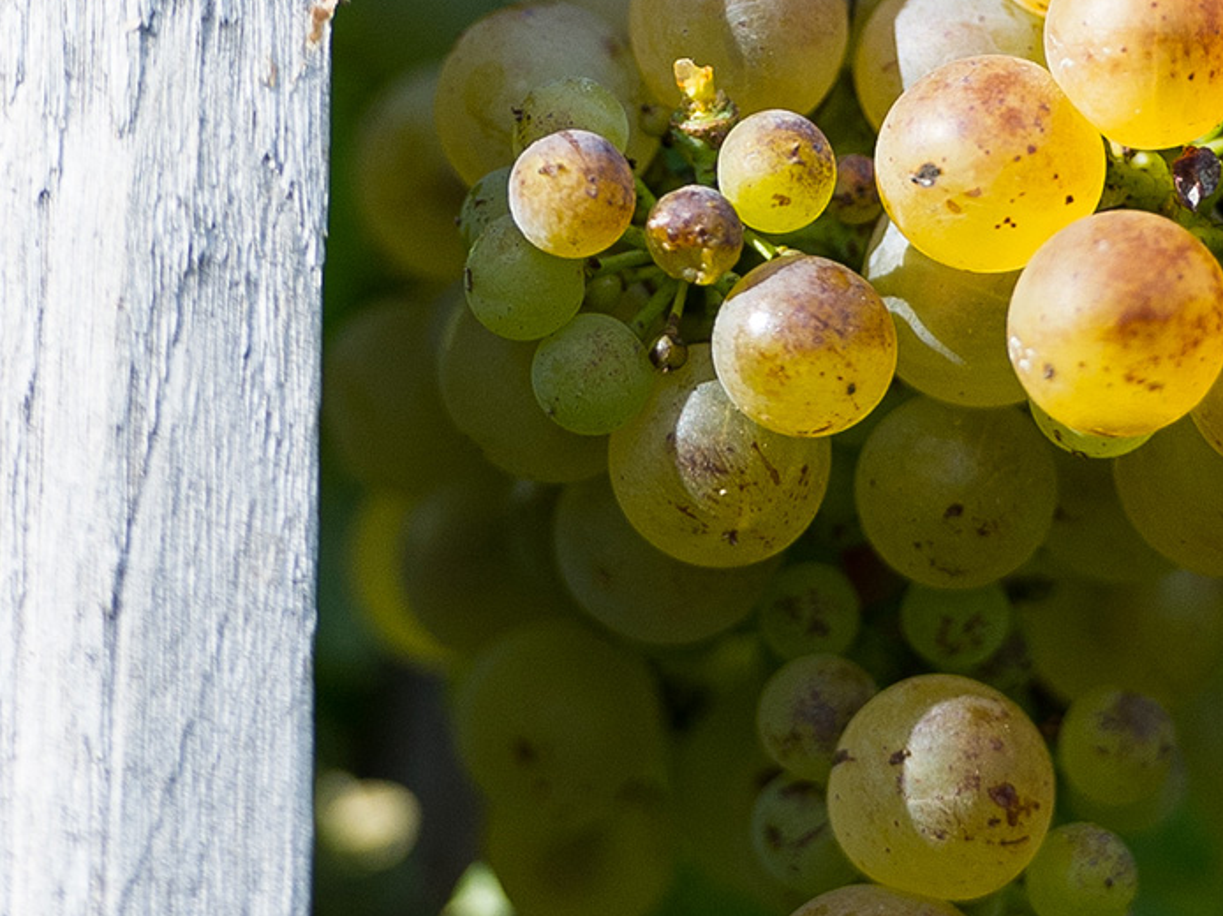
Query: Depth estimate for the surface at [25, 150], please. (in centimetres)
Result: 14.1 cm
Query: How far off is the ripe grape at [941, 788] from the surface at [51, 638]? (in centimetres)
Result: 5.5 cm
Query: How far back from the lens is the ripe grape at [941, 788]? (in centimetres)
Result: 15.4 cm
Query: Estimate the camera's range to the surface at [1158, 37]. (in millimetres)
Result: 146 mm
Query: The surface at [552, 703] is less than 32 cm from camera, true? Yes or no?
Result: Yes
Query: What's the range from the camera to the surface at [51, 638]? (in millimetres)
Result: 135 mm
